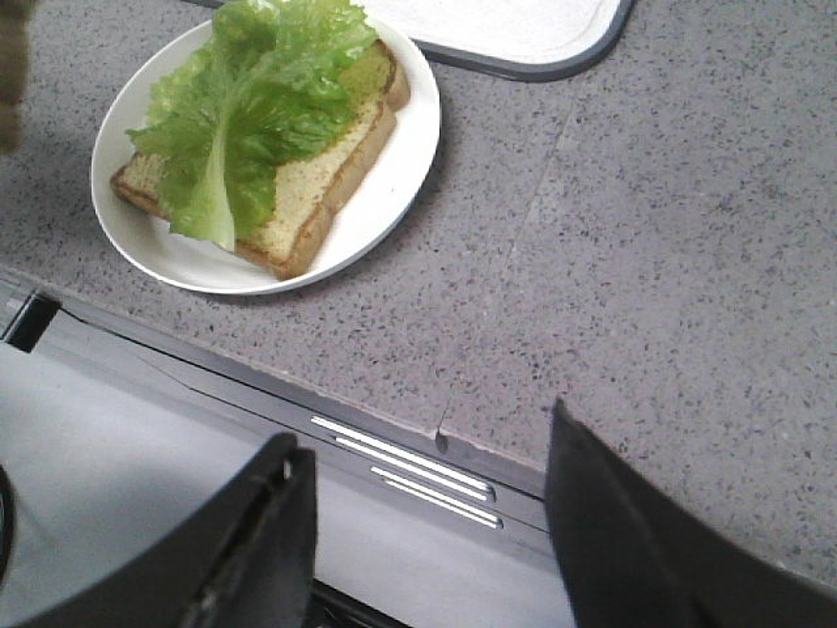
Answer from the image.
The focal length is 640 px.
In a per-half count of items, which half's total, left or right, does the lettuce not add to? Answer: Right.
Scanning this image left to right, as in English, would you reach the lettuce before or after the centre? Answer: Before.
